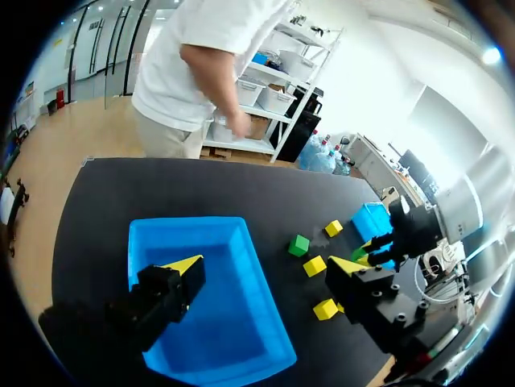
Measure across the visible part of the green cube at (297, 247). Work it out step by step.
Real span ≈ 4.1 cm
Edges: (294, 255), (303, 237)
Apparent span = √((303 - 294)² + (255 - 237)²) = 20 px
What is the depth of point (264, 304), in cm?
19.4
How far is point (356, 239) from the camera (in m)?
0.450
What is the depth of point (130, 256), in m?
0.148
